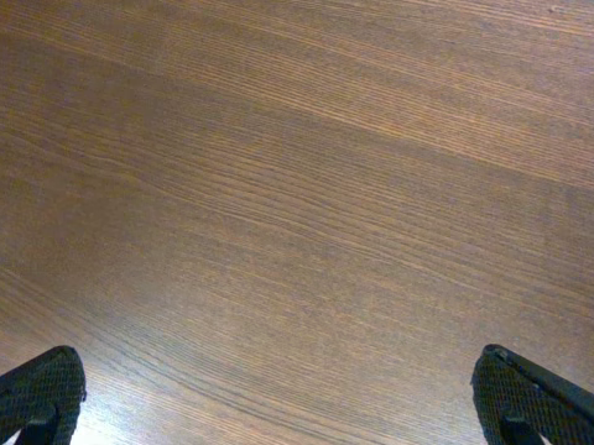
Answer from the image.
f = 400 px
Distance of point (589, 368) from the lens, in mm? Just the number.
329
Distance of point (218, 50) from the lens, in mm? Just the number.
371
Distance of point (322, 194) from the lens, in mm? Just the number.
356
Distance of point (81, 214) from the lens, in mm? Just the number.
377
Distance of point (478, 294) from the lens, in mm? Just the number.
340
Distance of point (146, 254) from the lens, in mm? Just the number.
369
